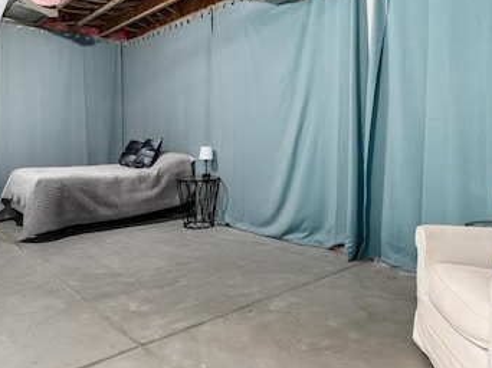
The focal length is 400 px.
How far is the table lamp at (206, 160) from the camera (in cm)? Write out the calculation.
Endpoints: (206, 146), (205, 179)
True size: about 36.8 cm
Size in the image = sqrt((206 - 205)^2 + (179 - 146)^2) = 33 px
Depth = focal length * true size / size in the image = 400 * 36.8 / 33 = 446.1 cm
